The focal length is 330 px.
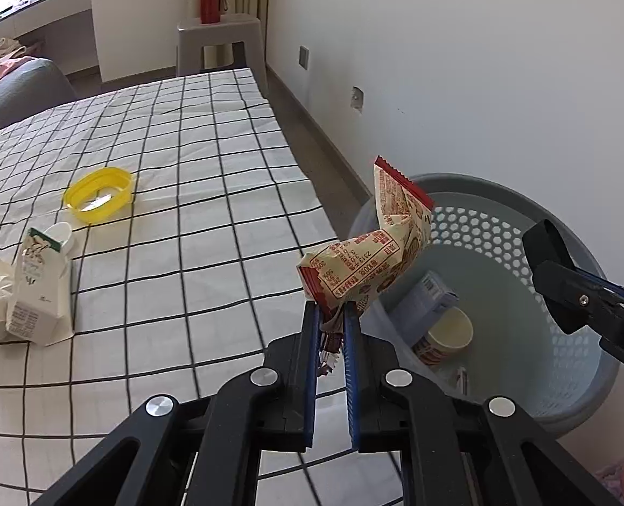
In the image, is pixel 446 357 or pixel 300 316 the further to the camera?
pixel 446 357

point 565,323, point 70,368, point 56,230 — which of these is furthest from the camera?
point 56,230

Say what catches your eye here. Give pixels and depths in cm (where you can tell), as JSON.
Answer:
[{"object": "small milk carton", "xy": [39, 296]}, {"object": "grey stool", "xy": [219, 38], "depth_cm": 86.8}, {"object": "pale blue perforated basket", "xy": [569, 355], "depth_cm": 24.0}, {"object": "paper cup", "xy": [451, 334], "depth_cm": 39.0}, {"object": "yellow lid", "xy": [99, 195], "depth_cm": 29.3}, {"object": "checked tablecloth", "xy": [166, 140], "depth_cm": 36.5}]

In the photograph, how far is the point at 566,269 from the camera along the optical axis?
0.13m

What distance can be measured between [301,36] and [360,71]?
0.54 metres

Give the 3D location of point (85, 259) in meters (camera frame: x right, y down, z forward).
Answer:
(-0.196, 0.008, 0.238)

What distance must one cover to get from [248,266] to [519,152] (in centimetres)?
44.9

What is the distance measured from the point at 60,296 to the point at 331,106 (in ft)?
3.38

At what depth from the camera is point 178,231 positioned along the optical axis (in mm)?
266

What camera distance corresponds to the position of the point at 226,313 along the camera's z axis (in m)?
0.22

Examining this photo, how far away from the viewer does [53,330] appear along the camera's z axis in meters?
0.18

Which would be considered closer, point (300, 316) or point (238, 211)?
point (300, 316)

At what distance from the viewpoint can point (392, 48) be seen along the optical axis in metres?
0.66

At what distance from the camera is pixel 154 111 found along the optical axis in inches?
16.70

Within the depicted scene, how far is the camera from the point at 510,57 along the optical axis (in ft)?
1.26

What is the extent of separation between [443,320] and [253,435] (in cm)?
38.2

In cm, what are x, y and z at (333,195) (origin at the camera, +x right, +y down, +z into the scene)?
(6.5, -17.6, 100.3)

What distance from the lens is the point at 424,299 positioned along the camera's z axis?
1.234 ft
